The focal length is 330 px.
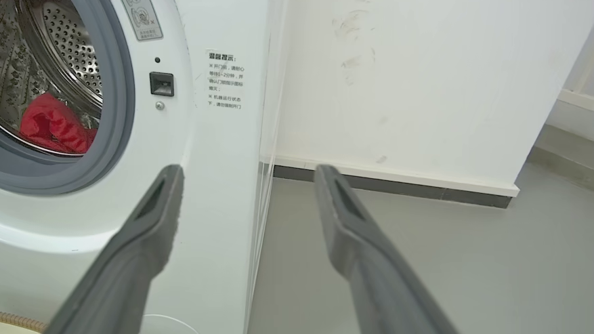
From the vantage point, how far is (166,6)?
26.0 centimetres

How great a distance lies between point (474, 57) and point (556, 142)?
0.773 meters

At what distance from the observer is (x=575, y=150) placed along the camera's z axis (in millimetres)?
1334

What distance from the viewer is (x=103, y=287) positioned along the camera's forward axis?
0.064 m

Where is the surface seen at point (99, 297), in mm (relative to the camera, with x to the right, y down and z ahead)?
(-39, 26, 62)

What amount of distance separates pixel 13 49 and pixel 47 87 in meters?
0.096

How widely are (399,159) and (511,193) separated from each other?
323 millimetres

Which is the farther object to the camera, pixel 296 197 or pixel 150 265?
pixel 296 197

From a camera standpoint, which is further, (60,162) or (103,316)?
(60,162)

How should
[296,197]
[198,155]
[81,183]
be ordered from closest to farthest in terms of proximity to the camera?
[198,155]
[81,183]
[296,197]

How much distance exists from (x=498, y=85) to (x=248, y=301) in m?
0.803

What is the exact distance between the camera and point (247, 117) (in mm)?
294

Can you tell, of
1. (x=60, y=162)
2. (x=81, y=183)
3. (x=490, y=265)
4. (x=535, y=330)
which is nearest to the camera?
(x=81, y=183)

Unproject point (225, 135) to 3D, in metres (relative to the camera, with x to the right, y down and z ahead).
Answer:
(-0.066, -0.030, 0.304)

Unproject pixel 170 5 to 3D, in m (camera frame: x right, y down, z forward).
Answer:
(-0.104, -0.134, 0.259)

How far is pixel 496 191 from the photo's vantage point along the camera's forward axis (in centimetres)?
102.5

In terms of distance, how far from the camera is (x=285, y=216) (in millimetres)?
909

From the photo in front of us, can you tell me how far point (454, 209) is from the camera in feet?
3.383

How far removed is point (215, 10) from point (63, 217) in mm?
345

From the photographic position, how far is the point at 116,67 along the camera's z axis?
0.289 meters

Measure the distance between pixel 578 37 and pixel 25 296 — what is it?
1.242m

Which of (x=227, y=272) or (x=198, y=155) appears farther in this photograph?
(x=227, y=272)

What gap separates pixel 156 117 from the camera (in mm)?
319
